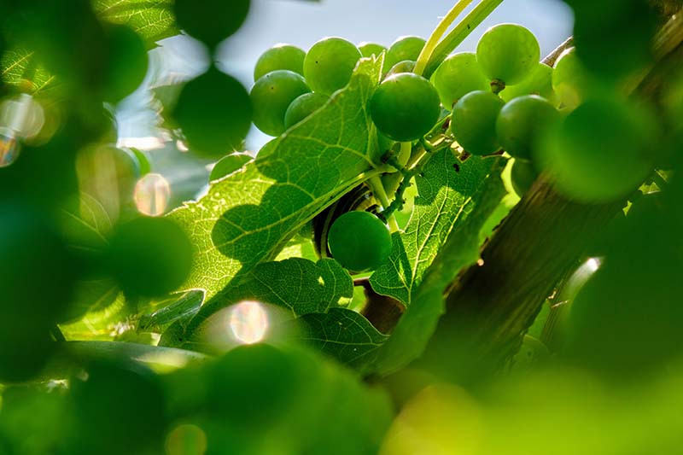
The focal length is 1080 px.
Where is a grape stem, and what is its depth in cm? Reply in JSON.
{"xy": [382, 201], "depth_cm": 27.3}
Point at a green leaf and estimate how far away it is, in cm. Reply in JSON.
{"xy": [283, 187], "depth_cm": 24.1}
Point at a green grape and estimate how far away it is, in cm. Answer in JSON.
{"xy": [599, 150], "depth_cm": 12.5}
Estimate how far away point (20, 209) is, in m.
0.12
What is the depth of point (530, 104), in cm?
20.2
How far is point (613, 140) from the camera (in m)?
0.12
